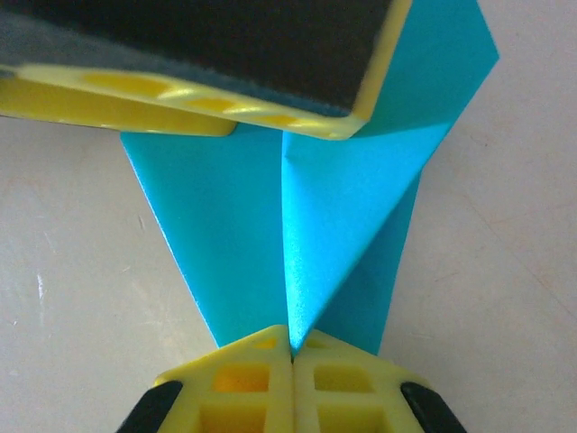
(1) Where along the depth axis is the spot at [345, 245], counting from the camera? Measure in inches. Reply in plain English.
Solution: The spot at [345, 245] appears at a camera distance of 3.1 inches.
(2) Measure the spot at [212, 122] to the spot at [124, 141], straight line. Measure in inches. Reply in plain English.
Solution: The straight-line distance between the spot at [212, 122] and the spot at [124, 141] is 1.2 inches.
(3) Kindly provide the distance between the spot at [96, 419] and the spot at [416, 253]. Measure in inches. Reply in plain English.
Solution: The real-world distance between the spot at [96, 419] and the spot at [416, 253] is approximately 4.2 inches.
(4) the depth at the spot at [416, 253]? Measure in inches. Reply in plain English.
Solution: The camera is separated from the spot at [416, 253] by 3.9 inches.
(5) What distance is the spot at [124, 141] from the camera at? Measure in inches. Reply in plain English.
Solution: From the lens, the spot at [124, 141] is about 4.6 inches away.
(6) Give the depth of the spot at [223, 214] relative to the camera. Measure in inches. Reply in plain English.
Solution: From where the picture was taken, the spot at [223, 214] is about 4.2 inches away.
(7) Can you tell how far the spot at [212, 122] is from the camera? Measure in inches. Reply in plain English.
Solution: The spot at [212, 122] sits 4.3 inches from the camera.
